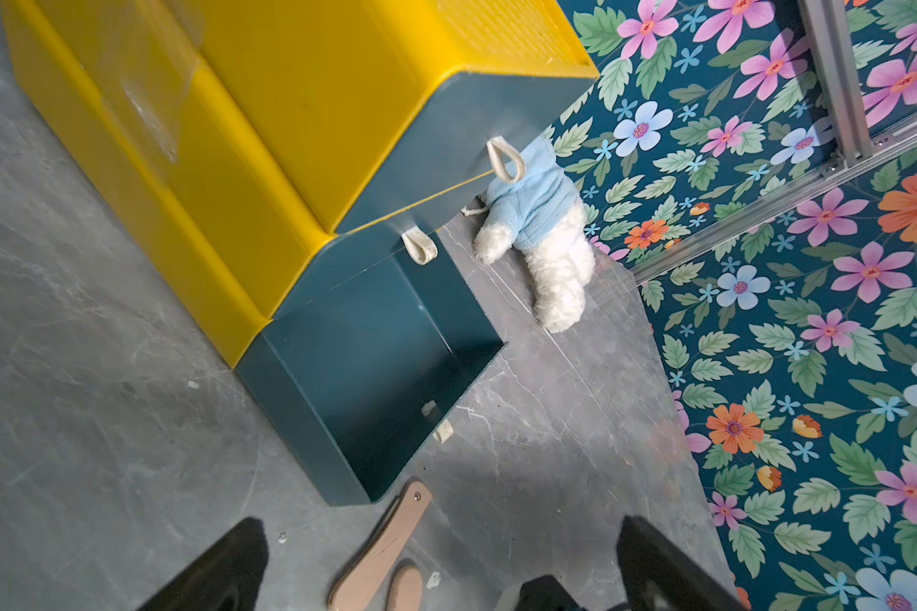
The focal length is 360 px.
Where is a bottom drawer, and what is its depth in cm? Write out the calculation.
Position in the image: (388, 345)
Endpoints: (283, 439), (478, 304)
Size in the image = sqrt((478 - 283)**2 + (439 - 304)**2) = 237 px
Real size ~ 19.4 cm
Depth = focal length * real size / size in the image = 360 * 19.4 / 237 = 29.5 cm
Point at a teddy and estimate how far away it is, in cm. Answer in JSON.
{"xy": [537, 214], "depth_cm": 46.6}
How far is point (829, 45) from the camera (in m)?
0.48
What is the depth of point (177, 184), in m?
0.17
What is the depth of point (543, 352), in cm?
49.9
